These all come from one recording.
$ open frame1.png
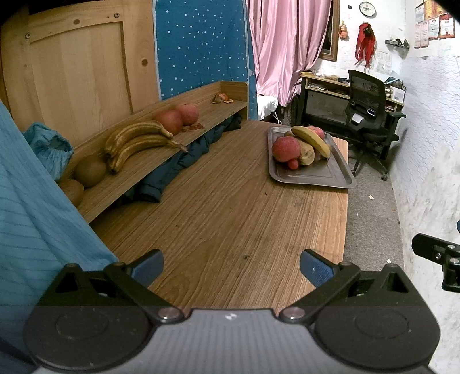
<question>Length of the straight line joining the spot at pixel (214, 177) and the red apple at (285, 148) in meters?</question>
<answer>~0.171 m.</answer>
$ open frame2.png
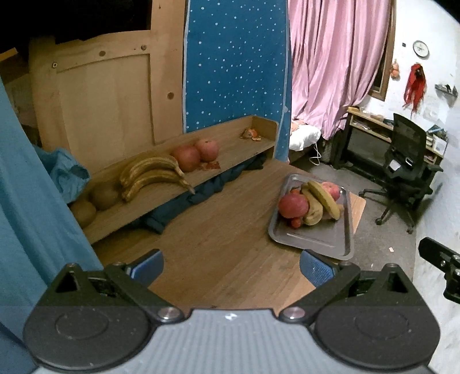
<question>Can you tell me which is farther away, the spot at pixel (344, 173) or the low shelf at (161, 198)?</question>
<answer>The spot at pixel (344, 173).</answer>
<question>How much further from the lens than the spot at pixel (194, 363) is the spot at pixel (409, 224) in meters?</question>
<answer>~1.515 m.</answer>
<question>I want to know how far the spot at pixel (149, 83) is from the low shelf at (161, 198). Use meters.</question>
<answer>~0.262 m.</answer>
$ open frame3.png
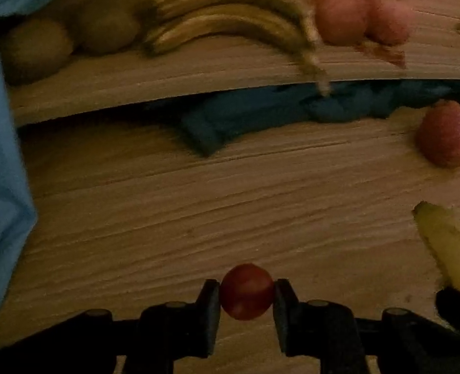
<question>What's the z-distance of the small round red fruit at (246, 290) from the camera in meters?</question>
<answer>~0.149 m.</answer>
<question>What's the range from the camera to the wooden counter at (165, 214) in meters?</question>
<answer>~0.279 m.</answer>
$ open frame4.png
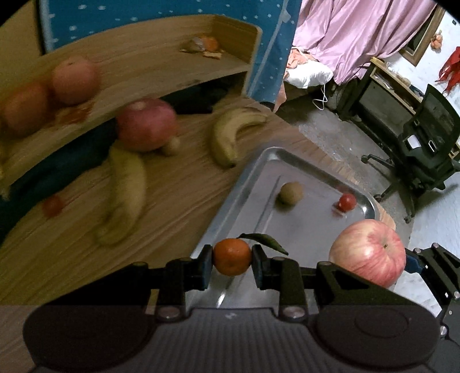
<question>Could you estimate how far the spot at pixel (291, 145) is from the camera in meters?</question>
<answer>~0.315 m.</answer>
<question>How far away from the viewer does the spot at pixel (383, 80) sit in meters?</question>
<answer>~1.305 m.</answer>
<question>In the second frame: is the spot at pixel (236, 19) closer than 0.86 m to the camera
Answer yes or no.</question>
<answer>Yes.</answer>
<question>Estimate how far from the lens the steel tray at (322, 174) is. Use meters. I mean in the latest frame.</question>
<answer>~0.284 m.</answer>
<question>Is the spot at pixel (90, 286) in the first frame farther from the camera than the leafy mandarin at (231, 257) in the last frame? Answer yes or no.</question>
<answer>No.</answer>
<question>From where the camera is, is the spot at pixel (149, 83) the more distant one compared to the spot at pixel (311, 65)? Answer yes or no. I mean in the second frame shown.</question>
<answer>No.</answer>
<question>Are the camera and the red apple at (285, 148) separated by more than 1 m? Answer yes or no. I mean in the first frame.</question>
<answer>No.</answer>
